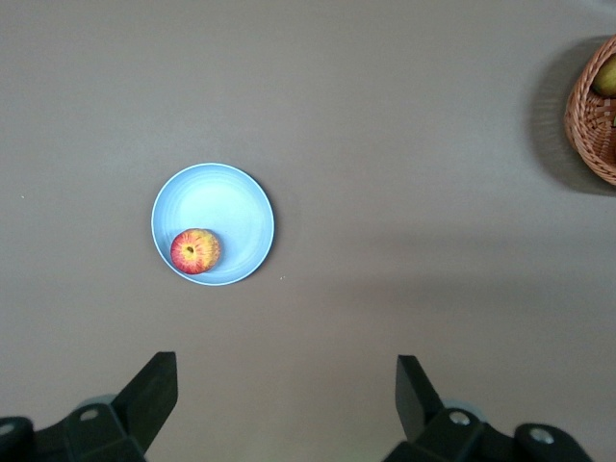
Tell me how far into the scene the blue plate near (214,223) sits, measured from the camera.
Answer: 62.2 cm
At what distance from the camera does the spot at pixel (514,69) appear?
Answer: 59.9 cm
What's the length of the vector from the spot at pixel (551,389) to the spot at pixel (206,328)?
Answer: 62.8 cm
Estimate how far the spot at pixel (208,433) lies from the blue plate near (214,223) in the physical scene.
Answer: 38.5 cm
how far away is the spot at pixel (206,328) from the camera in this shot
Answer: 65.0 cm
